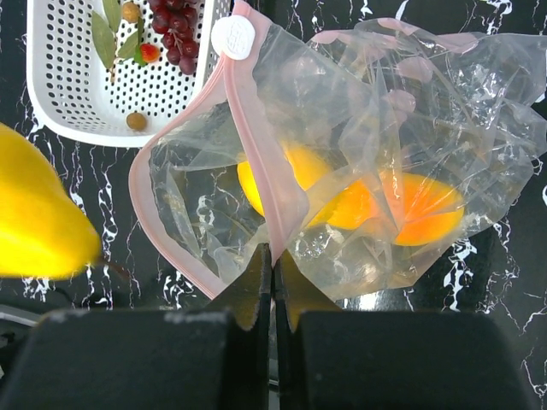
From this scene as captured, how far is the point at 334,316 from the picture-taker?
3.4 centimetres

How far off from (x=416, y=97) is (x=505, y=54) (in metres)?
0.100

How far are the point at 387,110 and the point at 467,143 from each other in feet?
0.297

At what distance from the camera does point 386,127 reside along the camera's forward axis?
312 mm

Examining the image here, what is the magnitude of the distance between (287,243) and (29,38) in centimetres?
44.8

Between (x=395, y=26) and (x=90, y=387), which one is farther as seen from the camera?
(x=395, y=26)

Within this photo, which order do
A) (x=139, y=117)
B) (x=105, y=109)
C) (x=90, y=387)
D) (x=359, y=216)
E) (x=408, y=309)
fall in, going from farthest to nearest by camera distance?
(x=105, y=109) > (x=139, y=117) > (x=408, y=309) > (x=359, y=216) > (x=90, y=387)

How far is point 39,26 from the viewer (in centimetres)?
39.9

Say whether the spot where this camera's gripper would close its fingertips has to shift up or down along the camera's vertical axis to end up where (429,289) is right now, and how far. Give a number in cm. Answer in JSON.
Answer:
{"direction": "down", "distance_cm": 7.1}

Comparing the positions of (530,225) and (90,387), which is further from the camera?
(530,225)

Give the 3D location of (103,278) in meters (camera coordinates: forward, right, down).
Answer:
(0.499, -0.260, 0.106)

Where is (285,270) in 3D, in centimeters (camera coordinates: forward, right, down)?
(11.2, 0.3, 2.1)

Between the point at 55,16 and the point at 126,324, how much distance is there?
0.524 meters

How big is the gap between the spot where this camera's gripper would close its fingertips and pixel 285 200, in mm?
24

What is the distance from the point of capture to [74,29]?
43.5 cm

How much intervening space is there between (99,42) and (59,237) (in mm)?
423

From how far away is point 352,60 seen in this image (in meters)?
0.314

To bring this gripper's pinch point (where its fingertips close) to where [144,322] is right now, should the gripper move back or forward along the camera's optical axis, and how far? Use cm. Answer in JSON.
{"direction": "back", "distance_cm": 11.5}

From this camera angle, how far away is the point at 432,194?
12.25 inches

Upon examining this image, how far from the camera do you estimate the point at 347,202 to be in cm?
28.1

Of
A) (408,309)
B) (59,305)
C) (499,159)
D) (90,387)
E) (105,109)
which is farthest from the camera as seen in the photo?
(59,305)

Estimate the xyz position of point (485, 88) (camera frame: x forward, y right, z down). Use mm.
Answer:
(329, 207, -119)

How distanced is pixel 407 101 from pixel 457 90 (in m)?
0.055

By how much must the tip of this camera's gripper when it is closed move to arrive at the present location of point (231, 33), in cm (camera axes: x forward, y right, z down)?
(-2.4, -1.5, -8.5)

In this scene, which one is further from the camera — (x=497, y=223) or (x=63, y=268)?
(x=497, y=223)

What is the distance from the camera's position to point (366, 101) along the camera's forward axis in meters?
0.296

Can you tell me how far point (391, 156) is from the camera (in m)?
0.311
